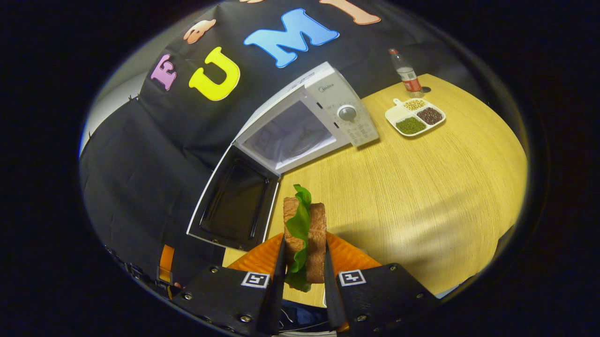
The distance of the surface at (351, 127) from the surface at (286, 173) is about 12.8 inches.
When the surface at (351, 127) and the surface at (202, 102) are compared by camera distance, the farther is the surface at (202, 102).
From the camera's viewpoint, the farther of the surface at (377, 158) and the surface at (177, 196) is the surface at (177, 196).
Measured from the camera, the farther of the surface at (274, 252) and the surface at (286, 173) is the surface at (286, 173).
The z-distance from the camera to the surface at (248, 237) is 14.6 inches.
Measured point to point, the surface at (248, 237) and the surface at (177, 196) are 44.1 inches apart.
